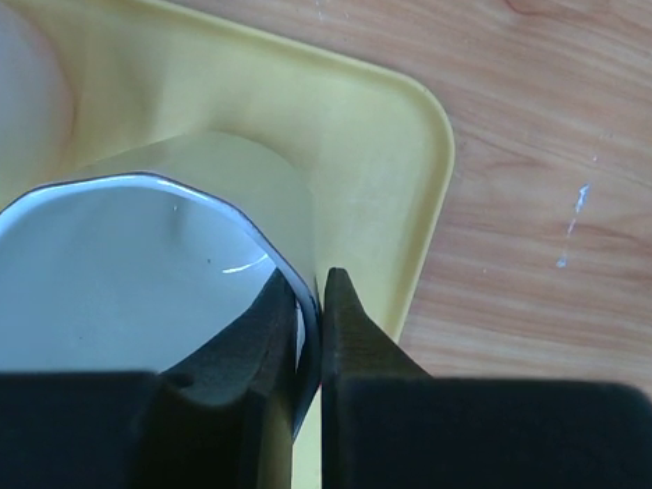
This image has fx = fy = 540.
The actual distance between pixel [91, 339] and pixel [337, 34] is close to 15.0cm.
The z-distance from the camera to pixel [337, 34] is 22.1cm.
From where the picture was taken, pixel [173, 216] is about 20.6cm away.
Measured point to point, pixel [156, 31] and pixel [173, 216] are 7.4cm apart.
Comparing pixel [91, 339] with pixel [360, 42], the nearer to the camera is pixel [91, 339].
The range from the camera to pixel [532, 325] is 26.5cm.
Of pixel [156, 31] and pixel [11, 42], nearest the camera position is pixel [11, 42].
